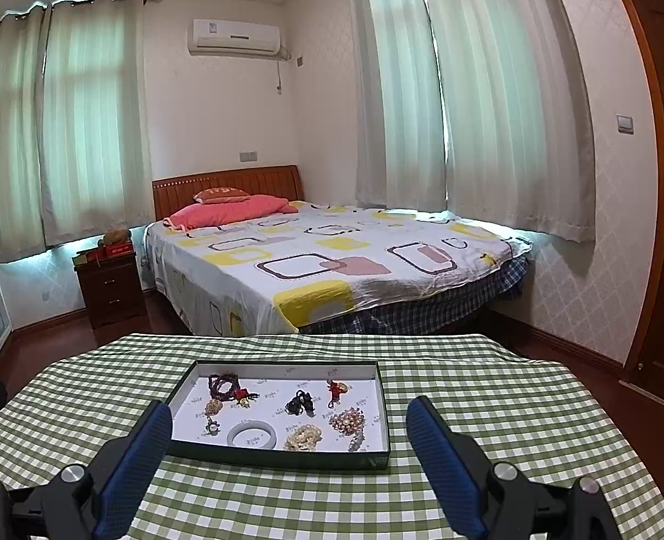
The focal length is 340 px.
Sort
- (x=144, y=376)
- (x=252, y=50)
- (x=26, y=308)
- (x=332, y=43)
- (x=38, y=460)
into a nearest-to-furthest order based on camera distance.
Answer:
(x=38, y=460) < (x=144, y=376) < (x=26, y=308) < (x=332, y=43) < (x=252, y=50)

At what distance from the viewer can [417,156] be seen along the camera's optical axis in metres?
1.960

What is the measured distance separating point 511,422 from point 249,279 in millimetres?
739

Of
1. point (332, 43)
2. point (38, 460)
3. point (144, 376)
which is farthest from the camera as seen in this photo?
point (332, 43)

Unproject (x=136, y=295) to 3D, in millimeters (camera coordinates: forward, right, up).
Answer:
(2102, -1394, -154)

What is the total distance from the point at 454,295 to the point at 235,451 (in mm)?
1016

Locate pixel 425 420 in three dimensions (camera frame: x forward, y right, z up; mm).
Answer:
(102, 33, -49)

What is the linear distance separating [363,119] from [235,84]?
4.326ft

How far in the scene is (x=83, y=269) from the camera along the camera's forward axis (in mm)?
1811

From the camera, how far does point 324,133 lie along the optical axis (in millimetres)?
2774

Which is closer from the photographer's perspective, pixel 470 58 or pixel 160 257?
pixel 470 58

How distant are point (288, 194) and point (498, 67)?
87.02 inches

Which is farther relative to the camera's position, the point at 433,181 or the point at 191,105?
the point at 191,105

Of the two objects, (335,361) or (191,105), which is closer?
(335,361)

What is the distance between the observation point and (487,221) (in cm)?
168.8

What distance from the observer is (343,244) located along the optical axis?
1328mm

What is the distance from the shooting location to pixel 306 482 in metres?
0.347

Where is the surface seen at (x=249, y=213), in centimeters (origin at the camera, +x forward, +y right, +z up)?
(233.6, -58.3, 41.5)

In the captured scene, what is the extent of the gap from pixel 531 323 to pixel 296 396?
1644 mm

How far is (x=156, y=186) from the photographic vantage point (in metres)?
2.349

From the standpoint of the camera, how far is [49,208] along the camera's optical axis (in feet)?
5.728

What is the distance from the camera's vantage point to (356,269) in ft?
3.272

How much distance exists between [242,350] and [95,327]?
195.4cm
